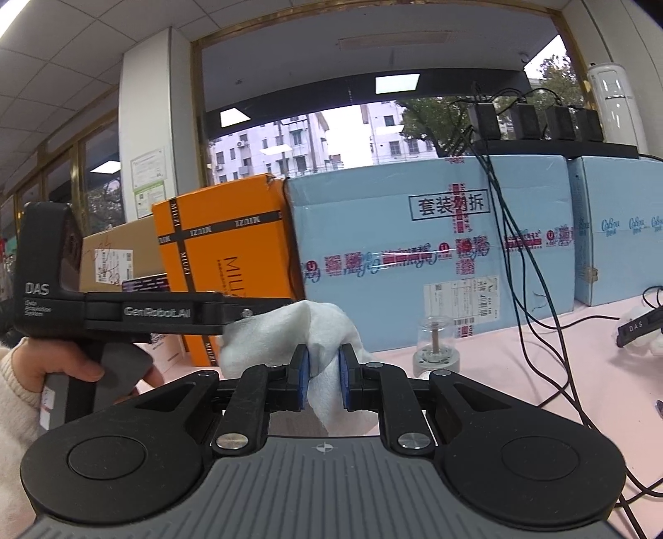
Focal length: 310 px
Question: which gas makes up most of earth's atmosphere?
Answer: nitrogen

Question: Let me know whether the spot at pixel (450, 234) is farther from the camera than 60 cm. Answer in JSON.
Answer: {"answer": false}

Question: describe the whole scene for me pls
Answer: A black gripper is in the foreground with a crumpled white cloth at its jaws, above a pale pink table. Behind it are orange, brown and light blue boxes, with black cables hanging down on the right. A hand holds another device on the left, and windows in the background show buildings and trees.

Question: How far from the camera would you say the crumpled white cloth at pixel (298, 328) is? Report lengths in centimetres. Round it. Answer in JSON.
Answer: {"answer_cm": 13}

Question: Next, the distance between the crumpled white cloth at pixel (298, 328) and the spot at pixel (282, 227). Report lengths in centimetres. Round it. Answer in JSON.
Answer: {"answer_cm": 35}

Question: What's the camera depth reading for the spot at pixel (282, 227)? Report lengths in centimetres. Round it. Answer in JSON.
Answer: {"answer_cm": 46}

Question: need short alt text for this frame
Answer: Gripper holding white cloth near stacked boxes

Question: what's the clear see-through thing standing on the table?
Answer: a small clear container

